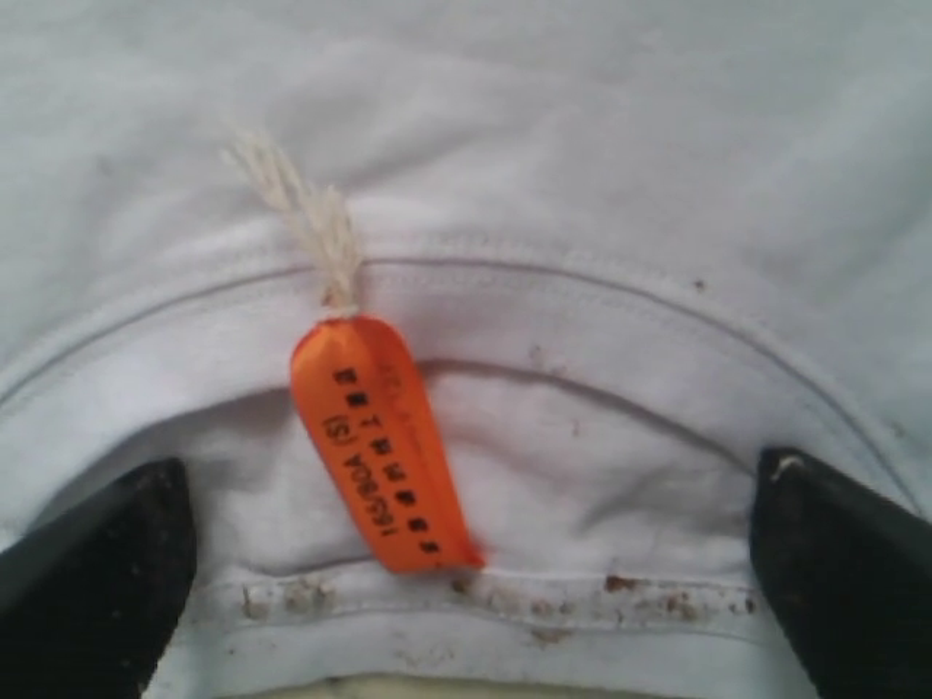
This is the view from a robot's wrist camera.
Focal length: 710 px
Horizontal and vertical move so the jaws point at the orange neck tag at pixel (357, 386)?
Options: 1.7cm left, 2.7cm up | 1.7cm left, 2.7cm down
1.7cm left, 2.7cm up
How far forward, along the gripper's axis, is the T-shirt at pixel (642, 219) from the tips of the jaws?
0.8cm
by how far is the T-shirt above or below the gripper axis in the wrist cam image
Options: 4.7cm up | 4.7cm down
4.7cm up
